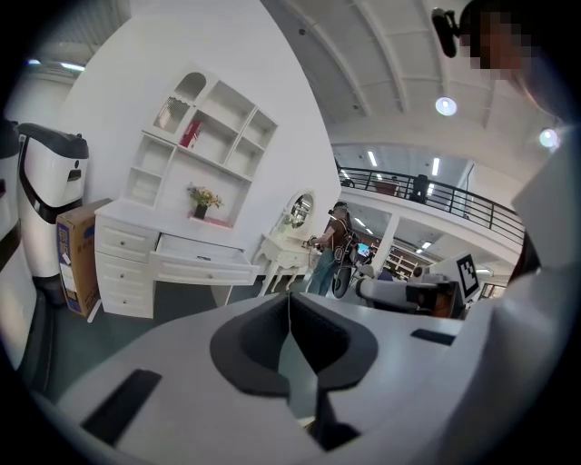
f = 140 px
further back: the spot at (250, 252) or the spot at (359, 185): spot at (359, 185)
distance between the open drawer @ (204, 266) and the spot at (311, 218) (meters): 1.86
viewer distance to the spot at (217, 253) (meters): 0.92
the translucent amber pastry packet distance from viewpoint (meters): can't see any translucent amber pastry packet
